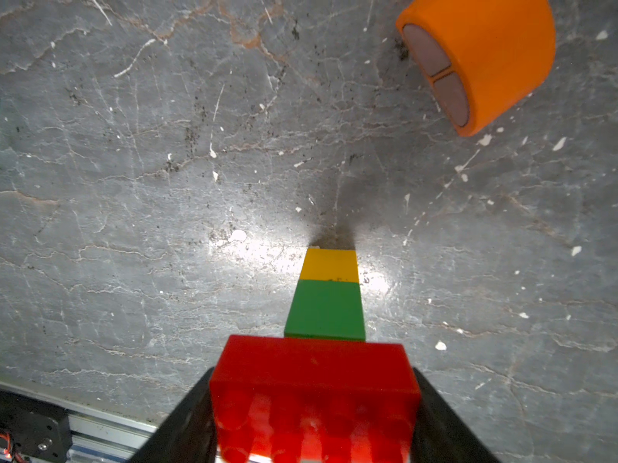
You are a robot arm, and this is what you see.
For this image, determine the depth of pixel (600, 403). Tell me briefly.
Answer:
About 7.2 inches.
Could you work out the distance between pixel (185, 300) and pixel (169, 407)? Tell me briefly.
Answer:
Roughly 4.6 inches.
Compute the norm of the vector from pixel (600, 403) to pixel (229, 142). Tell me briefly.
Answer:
They're about 12.2 inches apart.
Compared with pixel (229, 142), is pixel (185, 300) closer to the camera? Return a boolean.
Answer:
false
